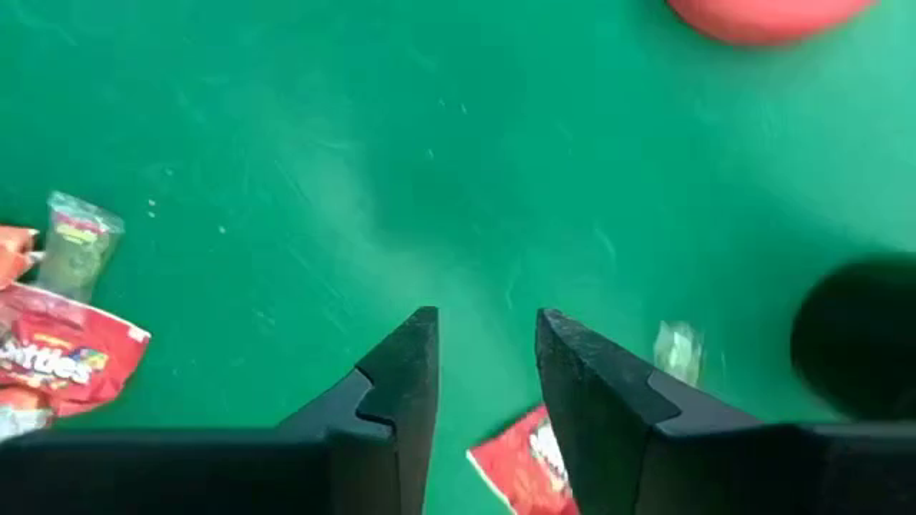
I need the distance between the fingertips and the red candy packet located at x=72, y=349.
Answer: I'd put it at 292 mm.
